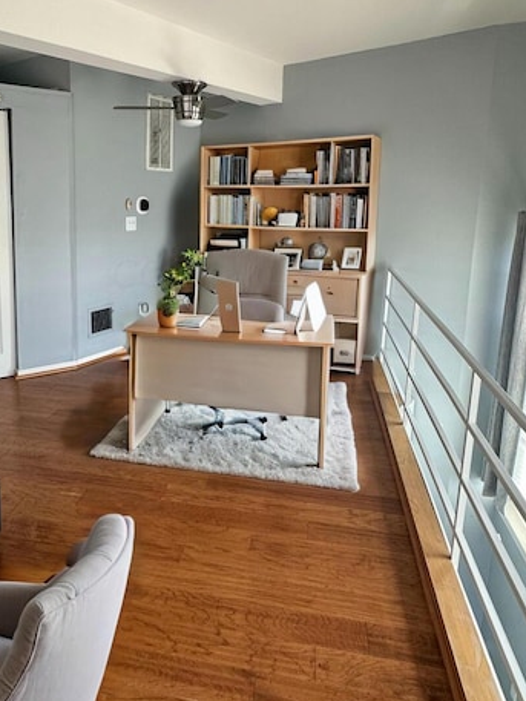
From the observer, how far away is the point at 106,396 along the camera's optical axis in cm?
397

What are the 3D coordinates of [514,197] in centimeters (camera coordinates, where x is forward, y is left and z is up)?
(421, -196, 126)

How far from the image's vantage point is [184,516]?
103 inches

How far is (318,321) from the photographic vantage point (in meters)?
3.10

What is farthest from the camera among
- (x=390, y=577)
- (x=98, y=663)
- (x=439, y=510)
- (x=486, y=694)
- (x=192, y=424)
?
(x=192, y=424)

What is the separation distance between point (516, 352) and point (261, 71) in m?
2.97

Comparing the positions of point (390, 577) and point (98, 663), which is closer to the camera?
point (98, 663)

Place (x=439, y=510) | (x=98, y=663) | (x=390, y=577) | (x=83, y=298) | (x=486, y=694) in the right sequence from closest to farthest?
(x=98, y=663), (x=486, y=694), (x=390, y=577), (x=439, y=510), (x=83, y=298)

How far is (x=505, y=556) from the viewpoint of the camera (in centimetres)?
167

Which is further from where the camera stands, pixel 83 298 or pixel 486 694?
pixel 83 298

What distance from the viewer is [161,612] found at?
6.81 feet

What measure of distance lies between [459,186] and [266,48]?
76.0 inches

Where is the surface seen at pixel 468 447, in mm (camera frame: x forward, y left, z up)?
(2110, -746, -329)

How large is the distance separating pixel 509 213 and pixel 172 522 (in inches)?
137

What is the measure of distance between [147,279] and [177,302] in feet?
7.15

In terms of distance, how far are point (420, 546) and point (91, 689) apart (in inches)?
59.9

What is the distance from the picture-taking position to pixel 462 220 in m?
4.34

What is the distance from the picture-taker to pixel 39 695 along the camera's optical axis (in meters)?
1.13

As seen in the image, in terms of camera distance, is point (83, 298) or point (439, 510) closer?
point (439, 510)

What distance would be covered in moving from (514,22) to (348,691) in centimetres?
437

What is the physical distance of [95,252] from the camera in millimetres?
4444

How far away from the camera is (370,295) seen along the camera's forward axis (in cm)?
466

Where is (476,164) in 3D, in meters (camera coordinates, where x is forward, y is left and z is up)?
(4.20, -1.69, 1.53)
